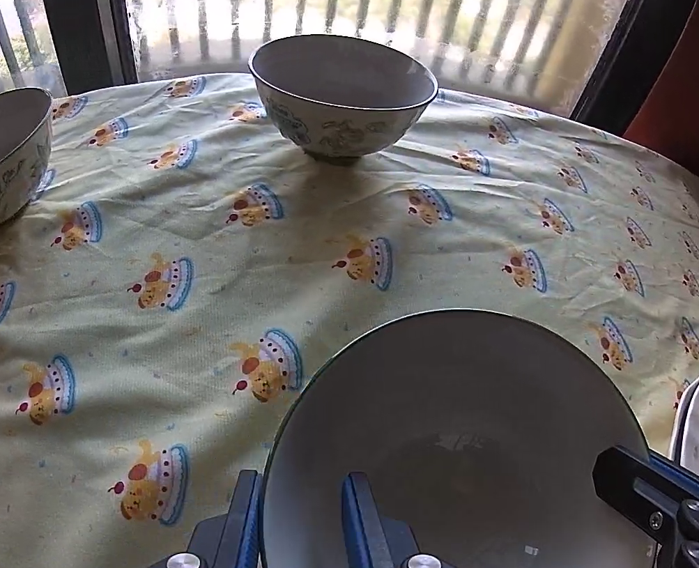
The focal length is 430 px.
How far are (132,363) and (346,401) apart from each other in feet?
0.419

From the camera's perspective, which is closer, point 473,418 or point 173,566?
point 173,566

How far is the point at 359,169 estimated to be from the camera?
310 mm

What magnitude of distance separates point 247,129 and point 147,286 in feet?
0.517

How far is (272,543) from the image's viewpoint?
0.092 metres

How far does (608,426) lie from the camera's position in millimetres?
125

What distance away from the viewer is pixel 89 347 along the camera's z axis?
0.194 meters

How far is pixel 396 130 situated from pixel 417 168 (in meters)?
0.066

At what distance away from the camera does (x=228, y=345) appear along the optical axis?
0.680ft

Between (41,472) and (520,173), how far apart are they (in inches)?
15.88

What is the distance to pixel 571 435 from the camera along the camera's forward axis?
0.132m

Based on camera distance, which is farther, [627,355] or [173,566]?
[627,355]

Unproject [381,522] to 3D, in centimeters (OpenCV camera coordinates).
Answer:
(0.9, 5.4, 8.8)

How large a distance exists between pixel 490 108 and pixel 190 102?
0.969ft

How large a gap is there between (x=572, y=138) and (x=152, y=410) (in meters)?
0.491

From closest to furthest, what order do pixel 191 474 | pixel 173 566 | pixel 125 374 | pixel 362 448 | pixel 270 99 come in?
pixel 173 566 → pixel 362 448 → pixel 191 474 → pixel 125 374 → pixel 270 99

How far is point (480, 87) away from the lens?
2.053m

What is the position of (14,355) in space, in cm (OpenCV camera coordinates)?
(-18.3, 3.0, 18.1)

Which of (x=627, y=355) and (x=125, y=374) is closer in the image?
(x=125, y=374)

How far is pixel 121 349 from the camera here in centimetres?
19.7

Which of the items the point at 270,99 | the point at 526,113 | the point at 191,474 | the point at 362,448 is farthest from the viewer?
the point at 526,113

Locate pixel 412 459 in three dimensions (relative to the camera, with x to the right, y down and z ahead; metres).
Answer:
(0.023, 0.058, 0.136)

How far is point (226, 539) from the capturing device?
7.7 cm
